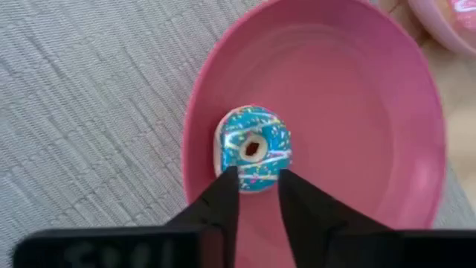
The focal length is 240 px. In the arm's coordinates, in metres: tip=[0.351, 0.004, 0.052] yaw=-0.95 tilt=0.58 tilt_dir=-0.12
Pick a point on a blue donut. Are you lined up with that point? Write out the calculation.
Blue donut: pixel (253, 149)
Spot straight below the gripper: (242, 174)
Offset right in the picture ≈ 0.009 m
Offset up in the picture ≈ 0.014 m
Picture right, in the arm's axes = (cos(yaw), sin(yaw)) = (cos(-0.95), sin(-0.95)) = (0.582, -0.813)
Picture up, in the arm's axes = (-sin(yaw), cos(yaw)) = (0.813, 0.582)
Move = offset right × picture right + offset up × picture up = 0.009 × (0.582, -0.813) + 0.014 × (0.813, 0.582) = (0.017, 0.001) m
Target = tip + move = (0.351, 0.004) + (0.017, 0.001) = (0.368, 0.005) m
Distance to move = √(0.017² + 0.001²) = 0.017 m
Lined up (within 0.02 m)? 0.017 < 0.02, so yes
